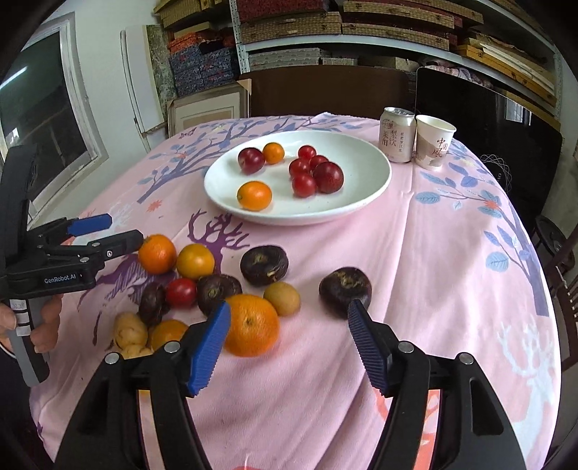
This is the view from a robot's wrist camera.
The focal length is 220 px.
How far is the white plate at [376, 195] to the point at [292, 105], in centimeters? 104.7 cm
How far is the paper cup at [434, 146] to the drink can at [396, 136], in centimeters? 6.5 cm
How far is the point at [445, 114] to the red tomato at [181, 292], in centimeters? 112.9 cm
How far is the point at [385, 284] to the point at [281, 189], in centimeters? 17.9 cm
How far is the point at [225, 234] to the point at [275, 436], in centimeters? 20.9 cm
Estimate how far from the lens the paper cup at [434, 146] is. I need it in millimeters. 275 mm
